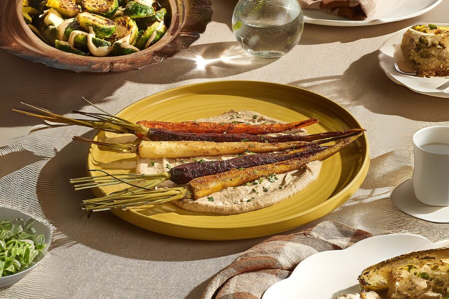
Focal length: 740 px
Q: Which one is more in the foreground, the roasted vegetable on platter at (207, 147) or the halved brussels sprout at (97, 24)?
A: the roasted vegetable on platter
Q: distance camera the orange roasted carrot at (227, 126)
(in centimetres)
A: 77 centimetres
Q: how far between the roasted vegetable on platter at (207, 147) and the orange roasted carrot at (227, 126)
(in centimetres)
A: 5 centimetres
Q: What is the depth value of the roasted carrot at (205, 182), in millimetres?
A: 680 millimetres
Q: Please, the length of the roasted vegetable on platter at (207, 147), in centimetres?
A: 29 centimetres
